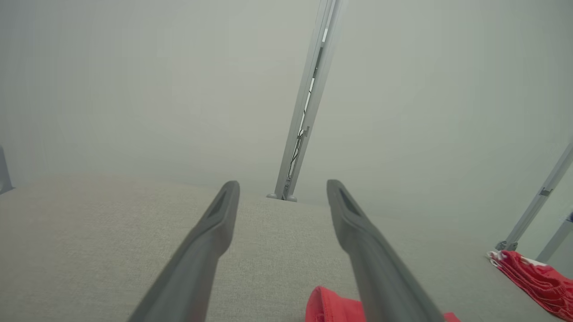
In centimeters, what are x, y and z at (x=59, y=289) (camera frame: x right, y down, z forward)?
(-22.2, 13.2, 20.5)

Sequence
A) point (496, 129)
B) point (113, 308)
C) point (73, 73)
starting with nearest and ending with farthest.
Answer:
point (113, 308)
point (73, 73)
point (496, 129)

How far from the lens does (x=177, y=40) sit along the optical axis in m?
0.60

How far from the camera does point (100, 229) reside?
0.961 feet

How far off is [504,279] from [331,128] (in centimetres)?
53.6

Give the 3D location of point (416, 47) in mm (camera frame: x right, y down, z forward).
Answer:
(401, -330, 655)

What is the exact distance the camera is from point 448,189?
807 millimetres

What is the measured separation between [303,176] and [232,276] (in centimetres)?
53.7

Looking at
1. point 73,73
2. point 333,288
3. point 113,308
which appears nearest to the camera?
point 113,308

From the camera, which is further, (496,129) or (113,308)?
(496,129)

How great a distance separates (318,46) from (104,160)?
0.76m

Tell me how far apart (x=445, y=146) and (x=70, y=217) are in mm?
982

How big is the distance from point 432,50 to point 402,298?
824 mm

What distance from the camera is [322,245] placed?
359 mm

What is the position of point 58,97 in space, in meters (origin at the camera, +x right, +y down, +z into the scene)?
(-0.665, -0.173, 0.622)

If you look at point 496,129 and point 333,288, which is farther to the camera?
point 496,129

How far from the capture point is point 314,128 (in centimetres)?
72.6

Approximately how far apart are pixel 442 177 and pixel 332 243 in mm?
656

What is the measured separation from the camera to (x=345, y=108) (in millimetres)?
708

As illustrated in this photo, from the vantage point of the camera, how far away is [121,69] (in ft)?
2.01

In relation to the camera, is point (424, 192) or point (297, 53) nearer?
point (297, 53)

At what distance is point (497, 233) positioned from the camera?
2.758ft

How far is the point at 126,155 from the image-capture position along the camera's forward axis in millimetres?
700
